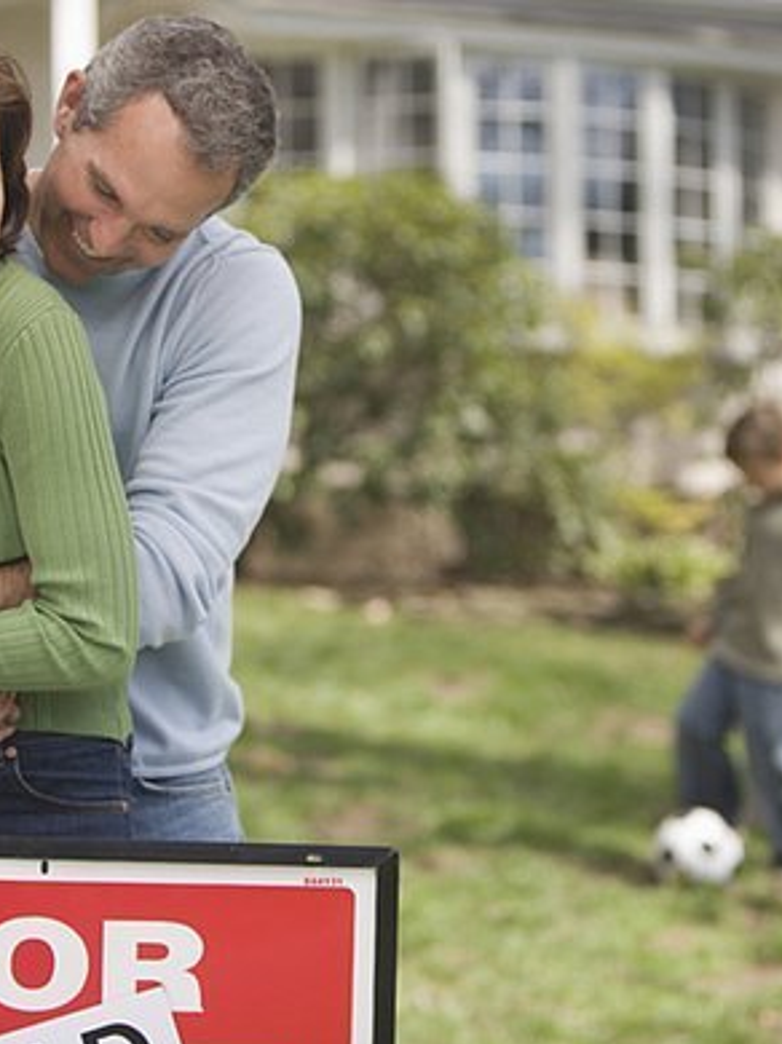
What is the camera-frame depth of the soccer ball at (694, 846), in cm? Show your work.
Edges: (653, 846), (745, 846)
Actual span across the view ≈ 27.9 cm
Span in pixels = 745 − 653 = 92 px
Focal length ≈ 2090 px
Depth = focal length × actual span ÷ span in pixels = 2090 × 27.9 ÷ 92 = 633.8 cm
